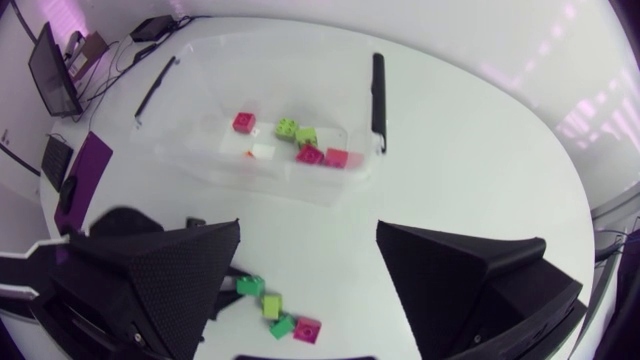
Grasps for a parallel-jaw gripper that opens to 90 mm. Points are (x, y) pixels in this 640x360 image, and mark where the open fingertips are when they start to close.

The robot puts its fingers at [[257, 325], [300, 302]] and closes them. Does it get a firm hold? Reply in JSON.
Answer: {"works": true}

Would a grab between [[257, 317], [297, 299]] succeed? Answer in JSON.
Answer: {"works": true}

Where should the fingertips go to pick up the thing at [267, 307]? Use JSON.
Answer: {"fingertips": [[263, 319], [294, 306]]}

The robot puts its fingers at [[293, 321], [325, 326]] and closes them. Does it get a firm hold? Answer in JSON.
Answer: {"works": false, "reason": "blocked"}

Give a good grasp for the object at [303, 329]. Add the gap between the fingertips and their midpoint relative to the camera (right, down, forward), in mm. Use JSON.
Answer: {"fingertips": [[303, 307], [312, 349]], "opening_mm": 68, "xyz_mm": [-4, 224, 261]}

